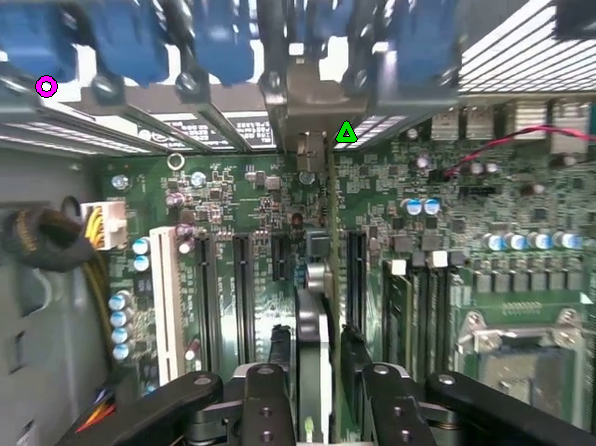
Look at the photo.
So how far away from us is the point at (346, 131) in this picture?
It's about 128 mm away.

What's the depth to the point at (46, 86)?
It's roughly 86 mm from the lens.

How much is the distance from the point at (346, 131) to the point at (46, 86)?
Somewhere around 88 mm.

